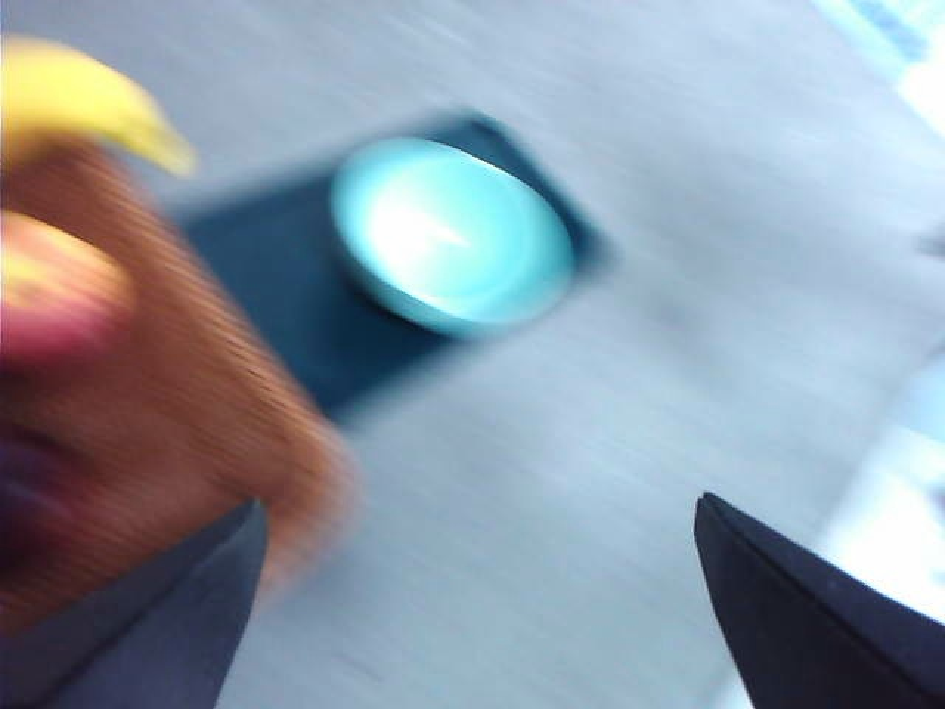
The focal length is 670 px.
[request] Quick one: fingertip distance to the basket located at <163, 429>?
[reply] Estimated at 10.1 in.
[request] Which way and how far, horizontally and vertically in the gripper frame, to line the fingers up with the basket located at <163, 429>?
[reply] The gripper should go 6.1 in left and 3.0 in down.
